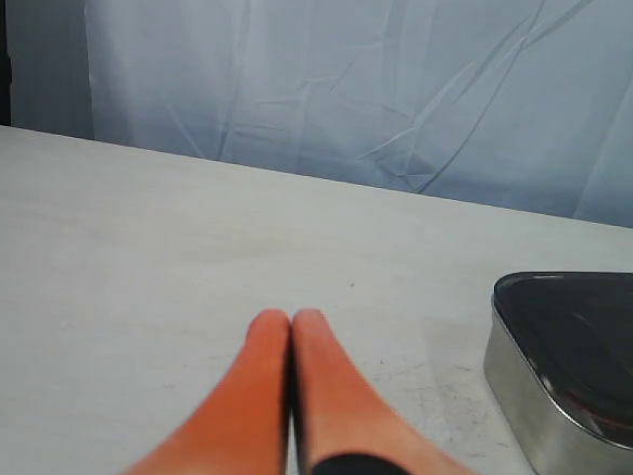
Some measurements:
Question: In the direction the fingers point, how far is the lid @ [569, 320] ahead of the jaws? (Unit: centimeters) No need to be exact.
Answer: Something like 22 cm.

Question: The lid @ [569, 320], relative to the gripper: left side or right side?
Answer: That's right.

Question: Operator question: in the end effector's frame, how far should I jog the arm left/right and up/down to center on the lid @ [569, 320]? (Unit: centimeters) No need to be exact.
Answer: It's 19 cm to the right and 13 cm down.

